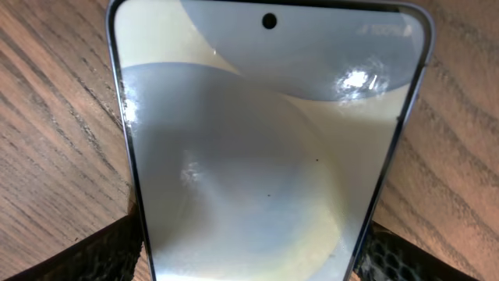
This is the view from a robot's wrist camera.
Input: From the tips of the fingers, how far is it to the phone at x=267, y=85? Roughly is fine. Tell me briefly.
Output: About 56 mm from the phone at x=267, y=85.
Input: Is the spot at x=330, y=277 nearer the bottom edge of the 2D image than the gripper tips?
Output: Yes.
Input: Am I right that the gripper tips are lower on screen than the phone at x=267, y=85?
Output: Yes.
